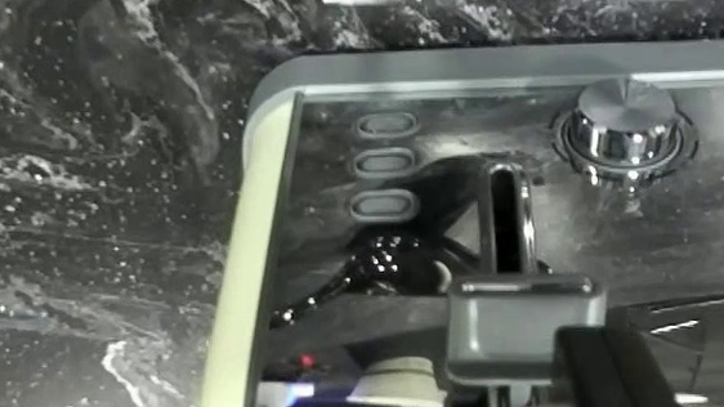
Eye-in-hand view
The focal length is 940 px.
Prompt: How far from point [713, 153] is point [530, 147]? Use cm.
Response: approx 4.9cm

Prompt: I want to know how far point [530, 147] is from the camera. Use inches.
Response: It's roughly 9.9in from the lens.

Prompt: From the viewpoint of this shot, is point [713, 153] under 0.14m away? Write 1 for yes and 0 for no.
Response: 0

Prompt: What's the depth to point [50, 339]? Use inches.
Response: Estimated at 15.3in.

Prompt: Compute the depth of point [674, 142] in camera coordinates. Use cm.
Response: Roughly 24.6cm from the viewpoint.

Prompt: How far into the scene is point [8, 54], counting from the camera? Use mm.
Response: Around 308mm.

